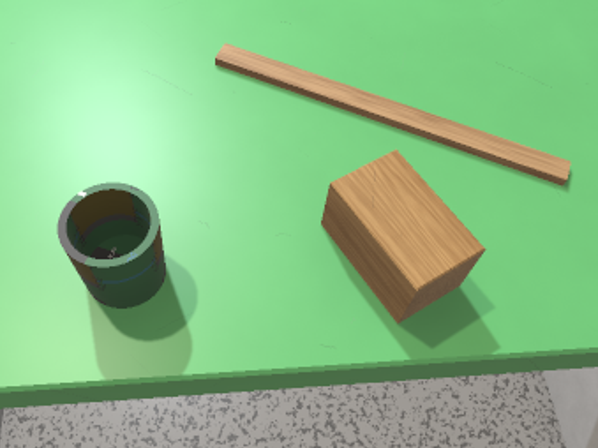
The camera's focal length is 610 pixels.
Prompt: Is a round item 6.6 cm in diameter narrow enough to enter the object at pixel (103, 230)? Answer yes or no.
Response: No.

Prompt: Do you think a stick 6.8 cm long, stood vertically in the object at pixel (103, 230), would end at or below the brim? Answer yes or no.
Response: No.

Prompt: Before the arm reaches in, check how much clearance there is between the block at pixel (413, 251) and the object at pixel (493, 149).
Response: 5.0 cm.

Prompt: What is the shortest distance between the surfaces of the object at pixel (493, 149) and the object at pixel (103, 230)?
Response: 13.3 cm.

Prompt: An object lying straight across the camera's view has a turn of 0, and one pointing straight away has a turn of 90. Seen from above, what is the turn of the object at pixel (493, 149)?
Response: 22 degrees.

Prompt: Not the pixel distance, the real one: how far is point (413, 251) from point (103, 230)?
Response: 15.3 cm.

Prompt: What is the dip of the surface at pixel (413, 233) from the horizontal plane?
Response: 0 degrees.

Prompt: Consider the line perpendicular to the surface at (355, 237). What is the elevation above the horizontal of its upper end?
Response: 0 degrees.

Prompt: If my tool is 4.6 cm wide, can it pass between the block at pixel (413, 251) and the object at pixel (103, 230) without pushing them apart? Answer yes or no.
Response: Yes.

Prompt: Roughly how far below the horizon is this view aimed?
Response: 58 degrees.

